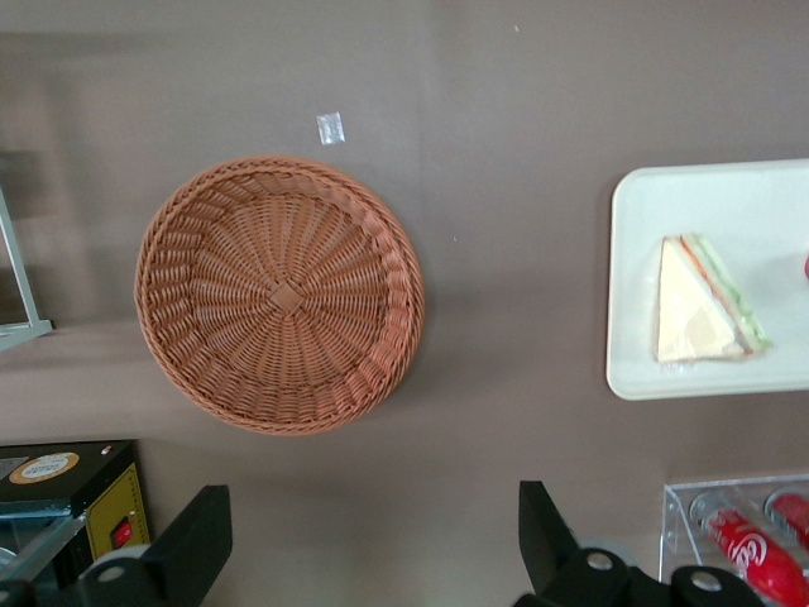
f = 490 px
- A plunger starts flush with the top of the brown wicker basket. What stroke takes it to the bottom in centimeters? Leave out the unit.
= 4.9
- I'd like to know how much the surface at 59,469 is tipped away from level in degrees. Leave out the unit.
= 89
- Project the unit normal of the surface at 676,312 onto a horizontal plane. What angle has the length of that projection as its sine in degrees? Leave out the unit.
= 6
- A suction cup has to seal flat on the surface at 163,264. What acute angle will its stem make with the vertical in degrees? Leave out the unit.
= 56
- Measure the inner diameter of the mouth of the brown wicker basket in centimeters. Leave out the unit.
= 27.5
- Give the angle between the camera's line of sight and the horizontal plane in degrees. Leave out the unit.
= 78
